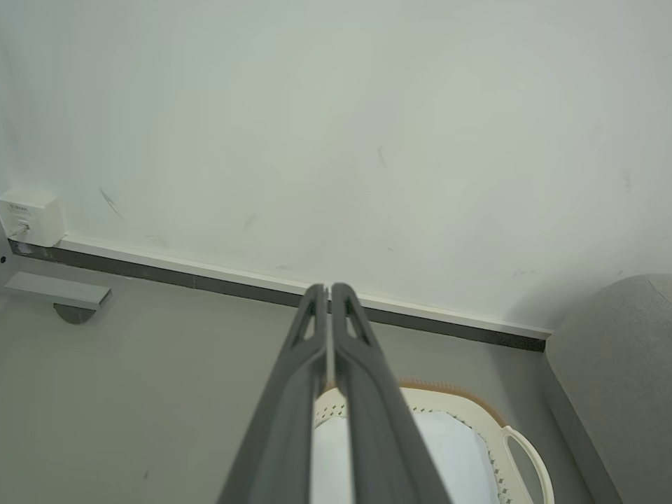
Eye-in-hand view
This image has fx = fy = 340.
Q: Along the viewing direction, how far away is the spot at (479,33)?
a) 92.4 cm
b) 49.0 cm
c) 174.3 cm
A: b
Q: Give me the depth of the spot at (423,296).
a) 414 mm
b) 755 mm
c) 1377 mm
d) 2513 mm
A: b
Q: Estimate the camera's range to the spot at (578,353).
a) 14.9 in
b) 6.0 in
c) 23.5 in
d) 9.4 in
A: c
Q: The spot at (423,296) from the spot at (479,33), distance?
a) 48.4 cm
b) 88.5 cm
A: a
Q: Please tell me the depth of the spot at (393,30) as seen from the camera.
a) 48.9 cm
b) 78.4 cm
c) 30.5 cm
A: a
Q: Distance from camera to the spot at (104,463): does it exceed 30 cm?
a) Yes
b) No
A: a
